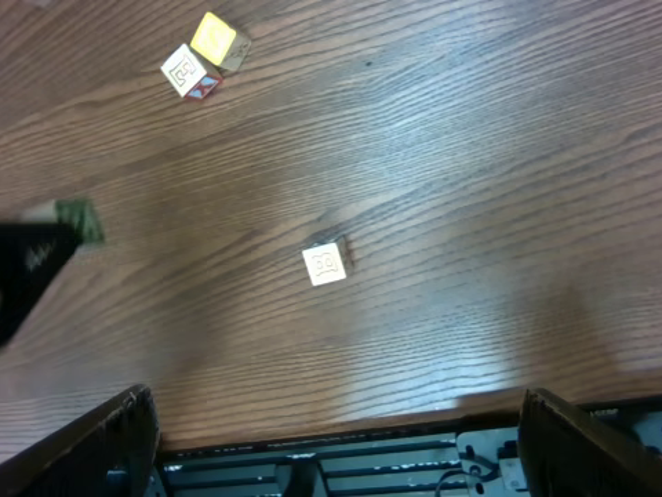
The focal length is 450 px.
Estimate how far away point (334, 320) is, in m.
0.401
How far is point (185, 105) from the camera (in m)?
0.393
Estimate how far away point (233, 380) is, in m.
0.441
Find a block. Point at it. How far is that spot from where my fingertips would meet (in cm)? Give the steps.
Where the fingertips would meet: at (334, 411), depth ~ 9.5 cm
Block: at (221, 43), depth ~ 34.2 cm
Forward = object depth - fingertip depth = 34.2 - 9.5 = 24.7 cm
Right of the fingertips ~ -8.7 cm
Down from the fingertips ~ -19.0 cm
Distance = sqrt(forward**2 + right**2 + down**2) = sqrt(24.7**2 + (-8.7)**2 + (-19.0)**2) = 32.4 cm
